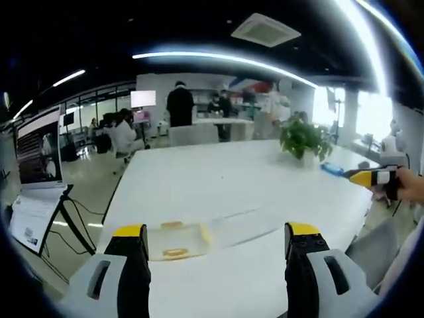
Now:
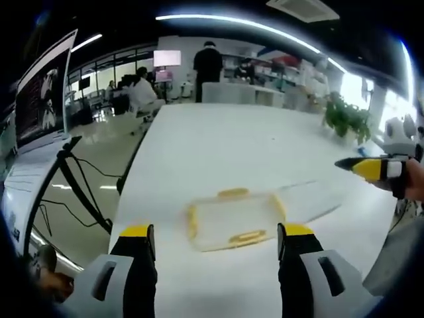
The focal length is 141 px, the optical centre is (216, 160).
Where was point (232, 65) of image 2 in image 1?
[206, 99]
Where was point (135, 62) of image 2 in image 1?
[115, 99]
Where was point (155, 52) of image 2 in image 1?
[132, 92]
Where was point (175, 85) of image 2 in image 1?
[153, 123]
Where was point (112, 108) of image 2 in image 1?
[95, 147]
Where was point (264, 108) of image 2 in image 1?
[225, 145]
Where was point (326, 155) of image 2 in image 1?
[276, 182]
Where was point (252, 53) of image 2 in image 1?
[223, 86]
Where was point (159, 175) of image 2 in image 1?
[127, 213]
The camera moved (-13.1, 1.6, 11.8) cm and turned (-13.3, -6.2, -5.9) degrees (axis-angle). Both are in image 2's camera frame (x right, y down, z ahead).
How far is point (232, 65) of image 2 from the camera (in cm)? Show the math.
Same point in image 1: (206, 99)
Lens distortion: too large to triangulate
Estimated depth ≈ 331.0 cm
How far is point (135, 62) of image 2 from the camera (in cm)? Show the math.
Same point in image 1: (115, 99)
Lens distortion: too large to triangulate
Estimated depth ≈ 278.2 cm
